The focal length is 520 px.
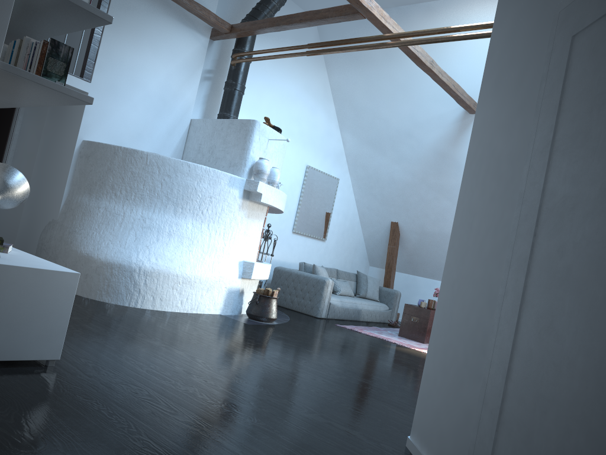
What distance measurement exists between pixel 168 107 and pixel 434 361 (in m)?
5.14

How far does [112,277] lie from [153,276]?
1.27 feet

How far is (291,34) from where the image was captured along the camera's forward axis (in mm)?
8415

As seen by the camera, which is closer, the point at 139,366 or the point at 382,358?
the point at 139,366

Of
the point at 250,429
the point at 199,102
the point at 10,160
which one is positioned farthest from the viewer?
the point at 199,102

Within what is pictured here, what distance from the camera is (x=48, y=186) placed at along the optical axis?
6037 mm

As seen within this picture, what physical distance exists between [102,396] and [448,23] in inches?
271

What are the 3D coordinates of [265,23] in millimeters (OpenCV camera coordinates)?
(-464, -2516, 6478)

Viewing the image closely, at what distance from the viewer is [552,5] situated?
87.4 inches

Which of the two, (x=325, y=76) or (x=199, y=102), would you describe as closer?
(x=199, y=102)

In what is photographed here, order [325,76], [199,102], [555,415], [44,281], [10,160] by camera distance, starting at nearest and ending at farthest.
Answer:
[555,415], [44,281], [10,160], [199,102], [325,76]

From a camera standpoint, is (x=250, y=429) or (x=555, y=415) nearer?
(x=555, y=415)

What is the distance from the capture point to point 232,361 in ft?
12.4

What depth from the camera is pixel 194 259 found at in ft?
18.5

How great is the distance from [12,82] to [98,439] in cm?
179

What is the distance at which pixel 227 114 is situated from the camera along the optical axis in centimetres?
704

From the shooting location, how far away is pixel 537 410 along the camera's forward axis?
5.53 feet

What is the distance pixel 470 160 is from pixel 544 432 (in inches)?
59.0

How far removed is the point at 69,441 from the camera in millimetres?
1933

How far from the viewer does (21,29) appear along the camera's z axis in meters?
3.19

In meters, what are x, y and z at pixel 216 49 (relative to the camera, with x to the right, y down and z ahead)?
(-1.20, -2.48, 7.33)

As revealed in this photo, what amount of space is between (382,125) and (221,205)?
415 cm

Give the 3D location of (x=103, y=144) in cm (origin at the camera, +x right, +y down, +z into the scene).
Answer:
(-218, -91, 572)
